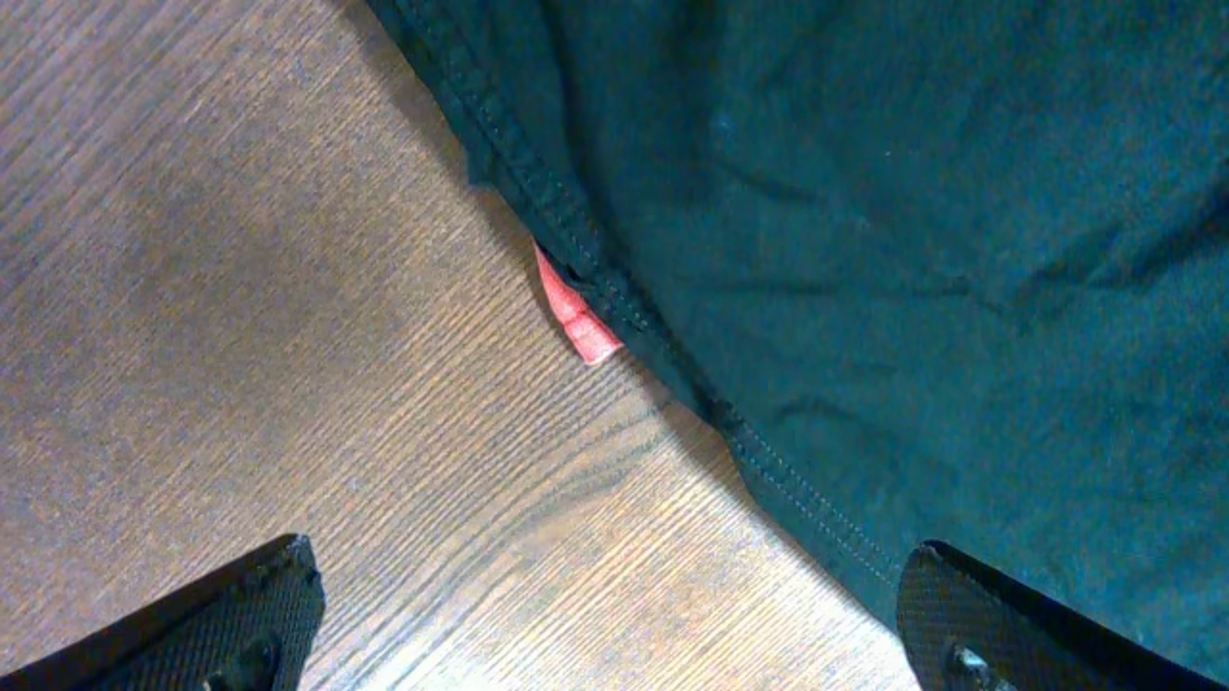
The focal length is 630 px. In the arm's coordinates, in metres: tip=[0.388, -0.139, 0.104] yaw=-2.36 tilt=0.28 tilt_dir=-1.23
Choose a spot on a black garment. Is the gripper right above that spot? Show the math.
Black garment: at (872, 200)
Spot straight below the gripper: (568, 388)
Gap right in the image ≈ 0.099 m
Gap up in the image ≈ 0.062 m
Image right, in the arm's axes = (cos(yaw), sin(yaw)) = (cos(-2.36), sin(-2.36)) = (-0.710, -0.704)
Image up, in the arm's axes = (-sin(yaw), cos(yaw)) = (0.704, -0.710)
Move = gap right × image right + gap up × image up = 0.099 × (-0.710, -0.704) + 0.062 × (0.704, -0.710) = (-0.027, -0.114) m
Goal = tip + move = (0.388, -0.139) + (-0.027, -0.114) = (0.361, -0.253) m
Distance to move = √((-0.027)² + (-0.114)²) = 0.117 m
Lined up (within 0.02 m)? 0.117 ≥ 0.02, so no
